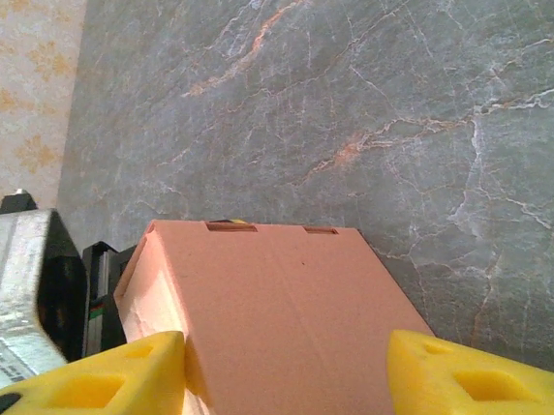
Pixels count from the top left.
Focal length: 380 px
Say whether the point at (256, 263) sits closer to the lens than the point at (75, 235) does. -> Yes
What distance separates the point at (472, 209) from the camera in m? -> 0.141 m
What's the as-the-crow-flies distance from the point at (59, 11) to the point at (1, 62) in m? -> 0.114 m
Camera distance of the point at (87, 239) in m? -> 0.472 m
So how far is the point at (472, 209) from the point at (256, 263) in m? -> 0.084 m
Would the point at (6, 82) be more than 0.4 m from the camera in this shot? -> Yes
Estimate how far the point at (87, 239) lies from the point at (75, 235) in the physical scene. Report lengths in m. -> 0.053 m
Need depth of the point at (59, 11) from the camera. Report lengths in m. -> 0.573 m
